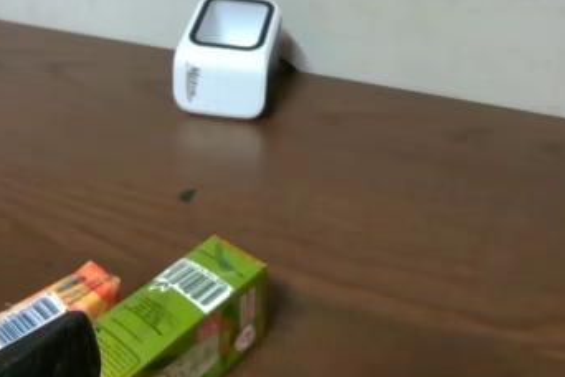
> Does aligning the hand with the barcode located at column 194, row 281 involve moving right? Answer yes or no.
no
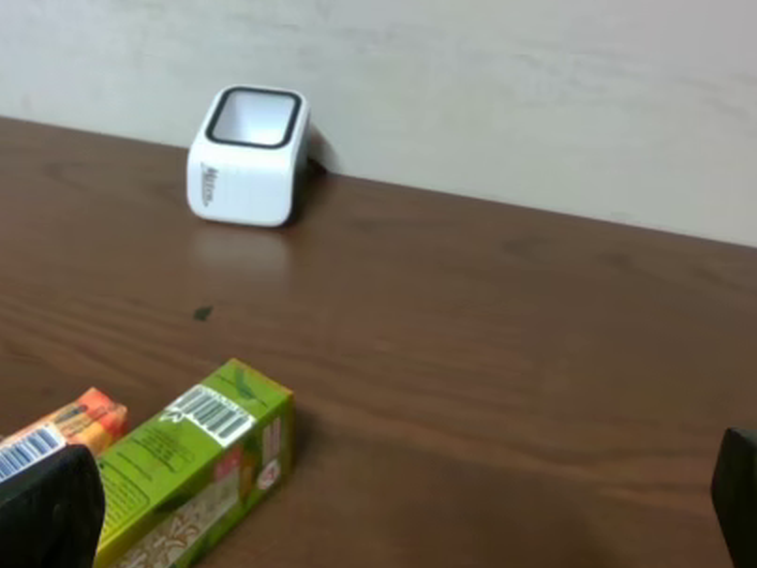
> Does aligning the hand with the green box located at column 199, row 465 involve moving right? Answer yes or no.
no
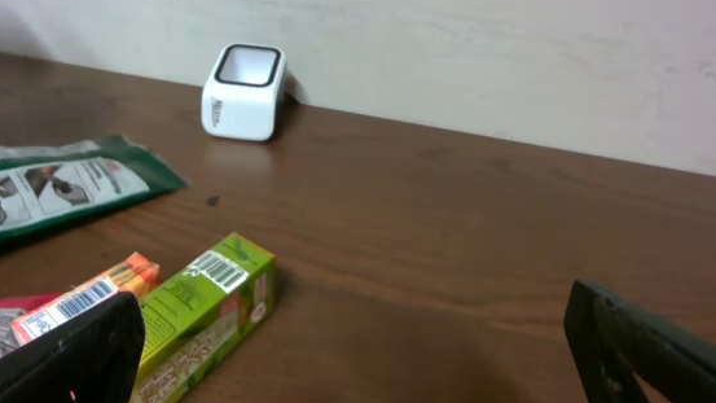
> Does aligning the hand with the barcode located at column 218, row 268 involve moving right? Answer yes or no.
no
